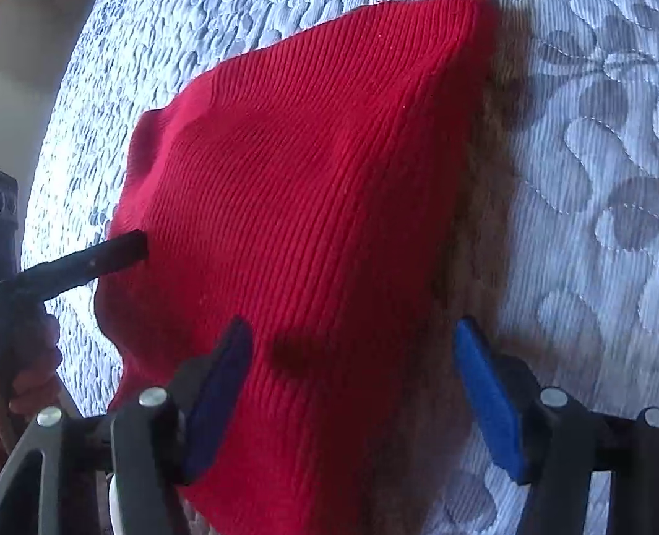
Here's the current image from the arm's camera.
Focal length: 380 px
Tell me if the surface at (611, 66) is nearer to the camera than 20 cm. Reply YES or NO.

YES.

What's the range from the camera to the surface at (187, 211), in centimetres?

18.1

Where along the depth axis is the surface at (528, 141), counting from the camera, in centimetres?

12.3

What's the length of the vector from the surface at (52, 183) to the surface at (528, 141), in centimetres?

66.8

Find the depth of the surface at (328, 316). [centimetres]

12.9

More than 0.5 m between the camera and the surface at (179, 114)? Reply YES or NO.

NO.

